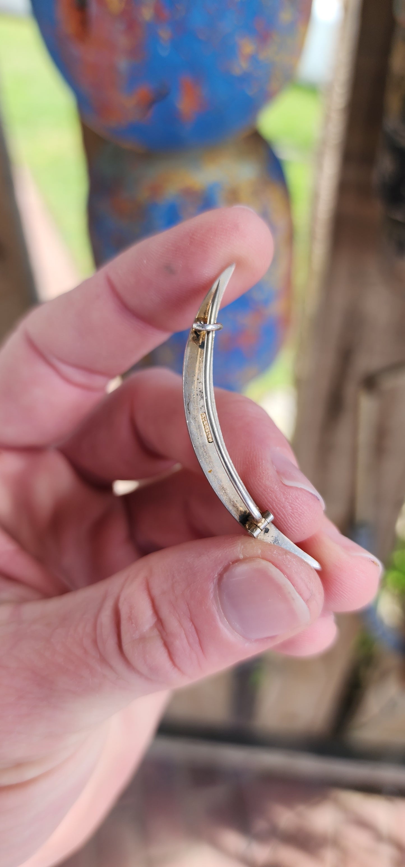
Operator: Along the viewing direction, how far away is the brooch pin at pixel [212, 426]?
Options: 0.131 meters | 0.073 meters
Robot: 0.131 meters
